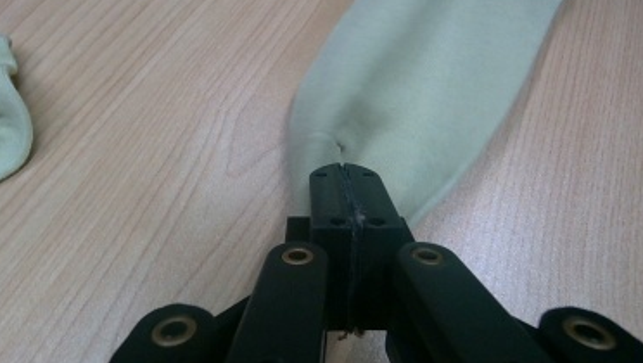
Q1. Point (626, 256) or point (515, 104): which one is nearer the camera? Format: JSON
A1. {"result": "point (626, 256)"}

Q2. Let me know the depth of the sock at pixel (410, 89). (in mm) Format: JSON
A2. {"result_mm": 121}

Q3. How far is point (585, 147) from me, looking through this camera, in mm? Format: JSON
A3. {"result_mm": 128}

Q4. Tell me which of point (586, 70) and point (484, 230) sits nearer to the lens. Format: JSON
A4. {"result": "point (484, 230)"}

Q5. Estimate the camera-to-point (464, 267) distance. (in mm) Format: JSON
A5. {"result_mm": 69}

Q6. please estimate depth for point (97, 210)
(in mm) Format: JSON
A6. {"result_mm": 114}

